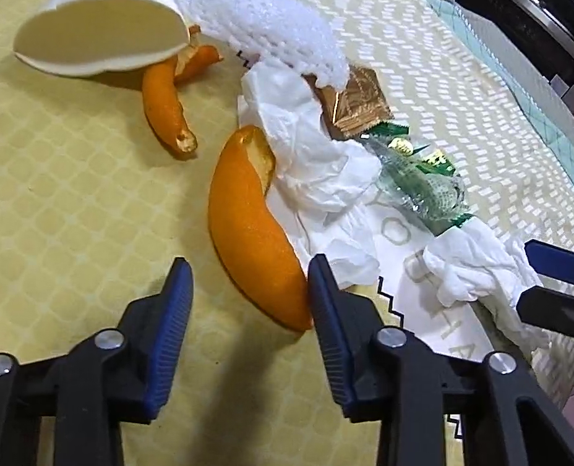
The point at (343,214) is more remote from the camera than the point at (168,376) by 8.0 centimeters.
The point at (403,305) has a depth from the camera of 16.2 centimeters.
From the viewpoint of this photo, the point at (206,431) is 10.6 centimeters away.
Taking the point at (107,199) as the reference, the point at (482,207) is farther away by 9.9 centimeters.
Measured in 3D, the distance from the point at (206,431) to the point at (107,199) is 8.9 centimeters.
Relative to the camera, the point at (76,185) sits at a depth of 12.7 centimeters.
